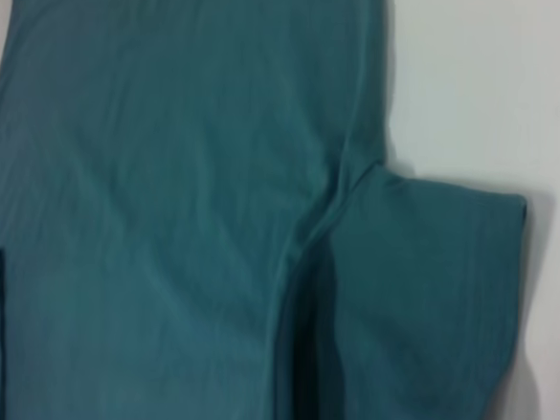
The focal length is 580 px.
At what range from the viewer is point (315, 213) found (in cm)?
30.6

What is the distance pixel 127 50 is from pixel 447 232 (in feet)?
1.166

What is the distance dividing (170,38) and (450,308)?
0.322 m

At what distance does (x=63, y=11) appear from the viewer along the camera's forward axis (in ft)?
2.057

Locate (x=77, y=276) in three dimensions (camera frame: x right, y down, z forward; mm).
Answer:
(-157, 52, 452)

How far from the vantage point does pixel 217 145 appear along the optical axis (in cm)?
38.3

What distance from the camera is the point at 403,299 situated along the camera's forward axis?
0.262m

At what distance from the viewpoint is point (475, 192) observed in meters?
0.253

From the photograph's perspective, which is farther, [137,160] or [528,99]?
[137,160]

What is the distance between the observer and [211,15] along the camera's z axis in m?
0.435

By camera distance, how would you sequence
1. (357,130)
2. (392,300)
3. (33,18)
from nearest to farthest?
(392,300) → (357,130) → (33,18)

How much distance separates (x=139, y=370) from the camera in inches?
14.57

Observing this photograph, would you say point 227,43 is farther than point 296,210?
Yes

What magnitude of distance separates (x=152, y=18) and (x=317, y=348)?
33.5 cm

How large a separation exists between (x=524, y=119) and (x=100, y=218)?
320mm

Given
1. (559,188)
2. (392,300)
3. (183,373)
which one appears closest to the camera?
(559,188)

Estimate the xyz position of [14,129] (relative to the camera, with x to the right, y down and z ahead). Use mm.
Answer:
(-281, -85, 620)

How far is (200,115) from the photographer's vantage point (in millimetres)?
407

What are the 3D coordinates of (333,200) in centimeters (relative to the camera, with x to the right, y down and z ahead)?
(2.8, -0.5, 30.1)

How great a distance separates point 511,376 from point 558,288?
39mm

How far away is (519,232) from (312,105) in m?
0.144

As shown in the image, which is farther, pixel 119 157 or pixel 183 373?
pixel 119 157

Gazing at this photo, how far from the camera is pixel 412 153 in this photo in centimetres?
28.5
